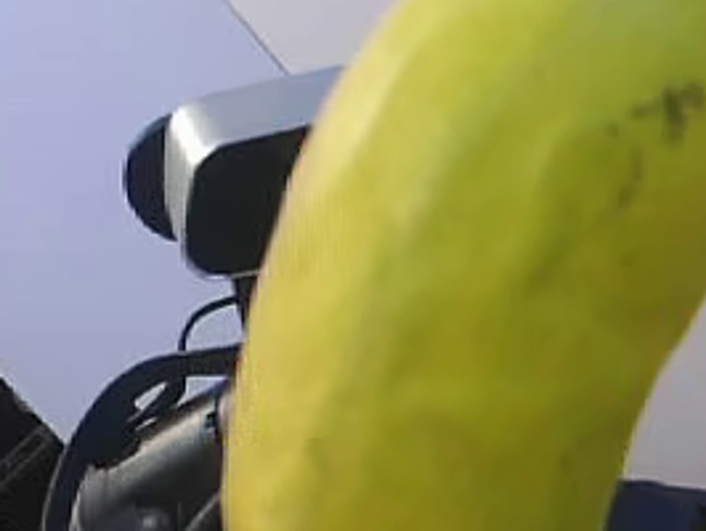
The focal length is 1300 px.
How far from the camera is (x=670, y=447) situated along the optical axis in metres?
1.27

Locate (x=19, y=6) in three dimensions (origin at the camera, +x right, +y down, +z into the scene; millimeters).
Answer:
(-319, -252, 1327)

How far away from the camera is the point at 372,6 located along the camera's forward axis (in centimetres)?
127.7

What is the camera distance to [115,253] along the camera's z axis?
1.36m

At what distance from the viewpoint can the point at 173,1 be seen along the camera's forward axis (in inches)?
52.03

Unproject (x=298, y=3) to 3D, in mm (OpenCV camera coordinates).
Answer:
(-52, -255, 1290)

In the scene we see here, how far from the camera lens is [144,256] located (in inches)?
53.73

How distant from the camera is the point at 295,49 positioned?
1304 mm

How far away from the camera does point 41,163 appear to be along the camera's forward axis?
1.35 m

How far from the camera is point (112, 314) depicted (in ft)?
4.51

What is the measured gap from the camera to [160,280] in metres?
1.37
